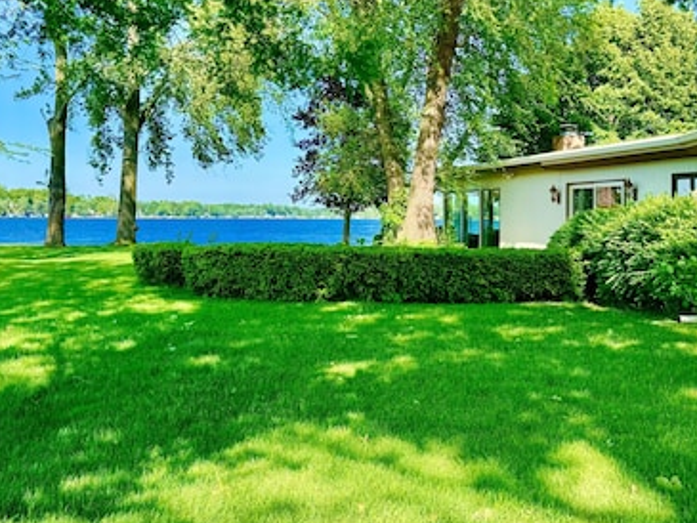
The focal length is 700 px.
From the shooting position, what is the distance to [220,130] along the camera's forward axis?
24.7m

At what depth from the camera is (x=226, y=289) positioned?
11.7 m

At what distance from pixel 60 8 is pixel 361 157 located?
1846 cm

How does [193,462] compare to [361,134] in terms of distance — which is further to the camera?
[361,134]

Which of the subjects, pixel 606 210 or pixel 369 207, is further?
pixel 369 207

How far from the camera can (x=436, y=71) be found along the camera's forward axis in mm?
16516

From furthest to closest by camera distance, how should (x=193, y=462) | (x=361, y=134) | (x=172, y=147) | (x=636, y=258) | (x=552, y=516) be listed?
(x=172, y=147), (x=361, y=134), (x=636, y=258), (x=193, y=462), (x=552, y=516)

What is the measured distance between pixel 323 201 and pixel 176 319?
661 inches

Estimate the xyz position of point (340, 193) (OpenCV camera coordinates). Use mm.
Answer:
(-234, -2275, 22963)

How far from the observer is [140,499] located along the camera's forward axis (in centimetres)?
369

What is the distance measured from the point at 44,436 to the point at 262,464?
5.30 feet

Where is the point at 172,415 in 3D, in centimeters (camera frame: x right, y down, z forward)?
(-125, 108, 516)

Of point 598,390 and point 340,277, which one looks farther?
point 340,277

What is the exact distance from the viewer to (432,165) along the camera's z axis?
54.0 ft

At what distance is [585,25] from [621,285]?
9.50 meters

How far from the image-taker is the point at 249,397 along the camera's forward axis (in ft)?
18.4

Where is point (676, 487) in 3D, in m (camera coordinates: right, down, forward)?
(1.71, 1.17, 3.68)

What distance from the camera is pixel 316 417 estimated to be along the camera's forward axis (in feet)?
16.7

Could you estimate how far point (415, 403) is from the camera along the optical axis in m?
5.39

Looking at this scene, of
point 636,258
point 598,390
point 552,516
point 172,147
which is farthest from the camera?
point 172,147

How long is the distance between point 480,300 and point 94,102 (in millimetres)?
14920

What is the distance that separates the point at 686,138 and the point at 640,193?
10.4 feet

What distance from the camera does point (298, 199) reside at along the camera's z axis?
2696cm
